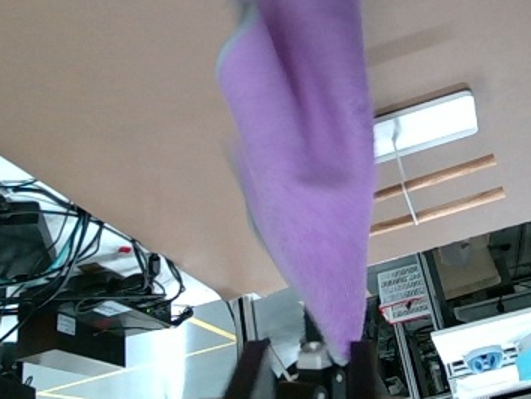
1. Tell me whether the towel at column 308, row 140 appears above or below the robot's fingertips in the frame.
above
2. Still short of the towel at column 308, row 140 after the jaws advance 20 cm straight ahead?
no
